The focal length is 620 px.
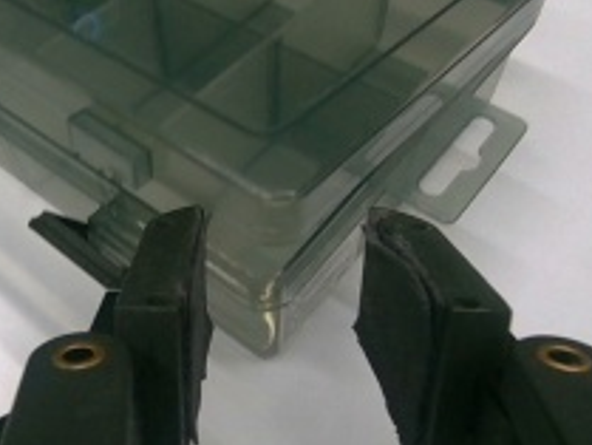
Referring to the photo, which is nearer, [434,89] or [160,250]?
[160,250]

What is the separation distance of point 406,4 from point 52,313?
151 millimetres

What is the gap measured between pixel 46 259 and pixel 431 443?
133 millimetres

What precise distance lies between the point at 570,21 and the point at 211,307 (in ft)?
0.622

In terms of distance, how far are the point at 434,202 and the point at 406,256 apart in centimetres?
6.6

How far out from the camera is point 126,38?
0.619ft

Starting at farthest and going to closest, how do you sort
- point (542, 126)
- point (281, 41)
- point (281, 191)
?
point (542, 126) > point (281, 41) > point (281, 191)

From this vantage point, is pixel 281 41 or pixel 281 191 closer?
pixel 281 191

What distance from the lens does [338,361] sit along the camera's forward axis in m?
0.160

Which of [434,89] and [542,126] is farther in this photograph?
[542,126]

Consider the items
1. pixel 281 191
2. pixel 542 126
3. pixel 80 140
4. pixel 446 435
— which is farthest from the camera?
pixel 542 126

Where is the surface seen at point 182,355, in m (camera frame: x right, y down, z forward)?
(-0.014, 0.017, 0.075)

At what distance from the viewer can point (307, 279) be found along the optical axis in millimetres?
138

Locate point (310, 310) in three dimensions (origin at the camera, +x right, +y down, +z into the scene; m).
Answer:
(0.003, 0.023, 0.165)

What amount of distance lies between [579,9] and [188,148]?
7.96 inches

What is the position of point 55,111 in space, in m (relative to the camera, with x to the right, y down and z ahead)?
(-0.057, -0.026, 0.143)

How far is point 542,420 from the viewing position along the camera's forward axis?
6.4cm

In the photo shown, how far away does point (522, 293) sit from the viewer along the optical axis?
0.576 ft

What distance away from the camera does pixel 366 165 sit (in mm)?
135

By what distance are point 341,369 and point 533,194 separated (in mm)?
86

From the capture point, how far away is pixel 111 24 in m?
0.183

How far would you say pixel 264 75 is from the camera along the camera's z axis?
17.4 cm

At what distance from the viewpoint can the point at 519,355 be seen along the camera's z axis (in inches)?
2.88
